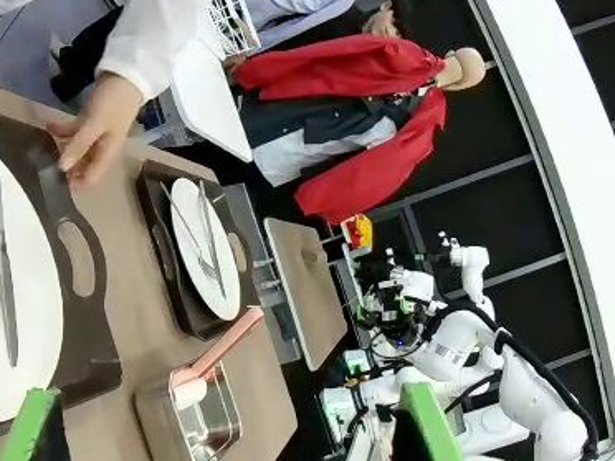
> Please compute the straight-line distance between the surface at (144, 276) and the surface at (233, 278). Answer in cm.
32.7 cm.
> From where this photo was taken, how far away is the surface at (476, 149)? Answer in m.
4.343 m.
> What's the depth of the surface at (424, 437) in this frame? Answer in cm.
13.2 cm.
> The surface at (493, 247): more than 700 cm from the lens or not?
No.
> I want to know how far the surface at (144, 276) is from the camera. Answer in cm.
77.7 cm.
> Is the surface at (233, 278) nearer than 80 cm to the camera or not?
No.
